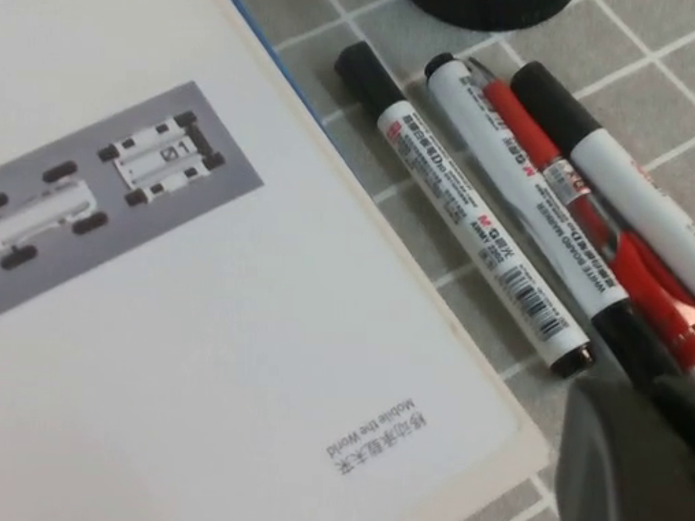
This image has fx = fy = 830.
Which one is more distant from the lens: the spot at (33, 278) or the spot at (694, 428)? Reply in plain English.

It's the spot at (33, 278).

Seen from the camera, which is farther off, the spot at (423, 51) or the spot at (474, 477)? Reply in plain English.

It would be the spot at (423, 51).

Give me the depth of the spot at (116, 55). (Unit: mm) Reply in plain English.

Maybe 260 millimeters.

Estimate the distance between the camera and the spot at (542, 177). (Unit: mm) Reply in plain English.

300 millimeters, roughly.

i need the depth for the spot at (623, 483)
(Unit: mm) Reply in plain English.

It's about 79 millimeters away.

